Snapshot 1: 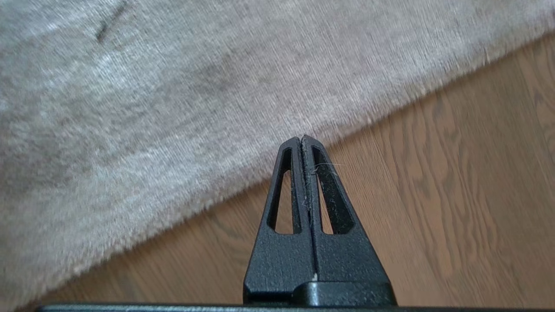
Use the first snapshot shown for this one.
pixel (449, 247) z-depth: 16.2 in
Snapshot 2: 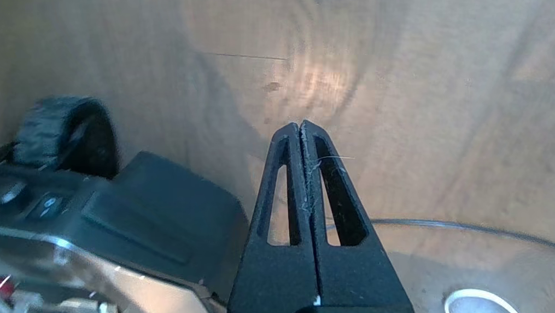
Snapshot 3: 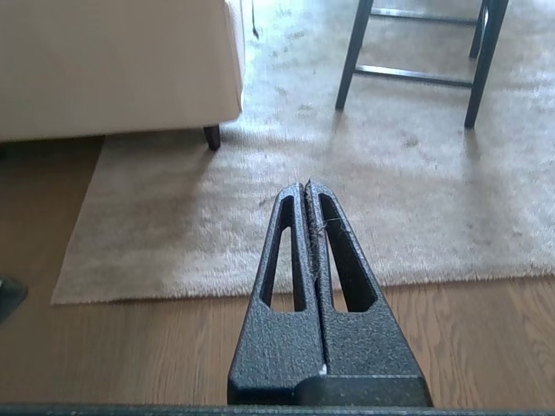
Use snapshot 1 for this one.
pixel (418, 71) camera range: 15.0 in
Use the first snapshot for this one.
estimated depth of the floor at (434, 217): 15.9 in
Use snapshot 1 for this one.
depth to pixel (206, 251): 14.5 in
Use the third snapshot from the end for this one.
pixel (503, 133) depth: 16.3 in
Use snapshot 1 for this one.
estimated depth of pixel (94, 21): 12.6 in
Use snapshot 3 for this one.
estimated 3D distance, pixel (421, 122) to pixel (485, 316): 22.5 in
